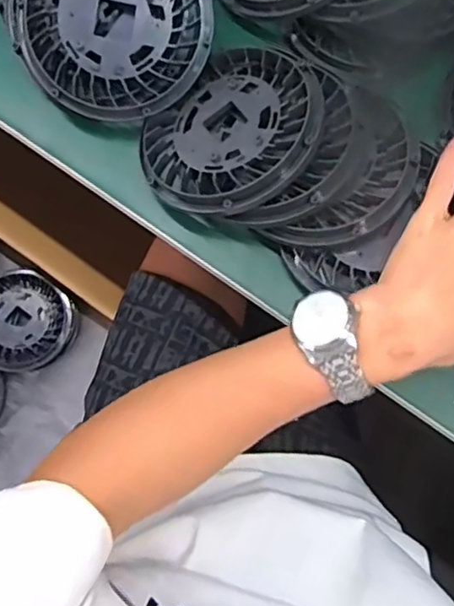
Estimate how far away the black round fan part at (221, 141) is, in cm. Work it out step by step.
Edge pixels: (141, 132), (321, 130)
Physical size ≈ 12.3 cm
Size in the image = √((321 − 141)² + (132 − 130)²) = 180 px
Focal length ≈ 610 px
Depth = focal length × physical size / size in the image = 610 × 12.3 / 180 = 41.7 cm
